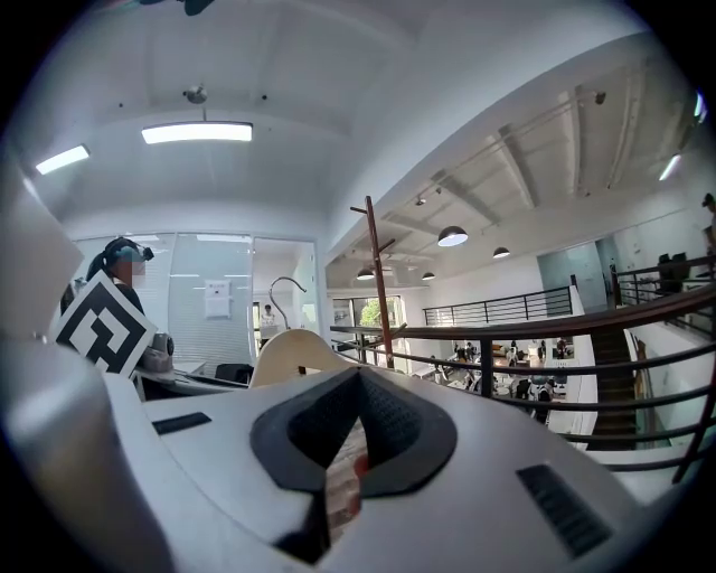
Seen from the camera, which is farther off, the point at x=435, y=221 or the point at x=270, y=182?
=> Of the point at x=435, y=221 and the point at x=270, y=182, the one farther from the camera is the point at x=435, y=221.
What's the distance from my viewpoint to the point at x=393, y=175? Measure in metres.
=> Looking through the camera, the point at x=393, y=175 is about 1.28 metres away.
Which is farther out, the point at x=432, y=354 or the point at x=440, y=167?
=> Of the two, the point at x=432, y=354 and the point at x=440, y=167, the farther is the point at x=432, y=354.
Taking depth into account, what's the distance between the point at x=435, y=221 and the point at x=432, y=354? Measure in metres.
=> distance from the point at x=435, y=221 to the point at x=432, y=354 is roughly 5.45 metres
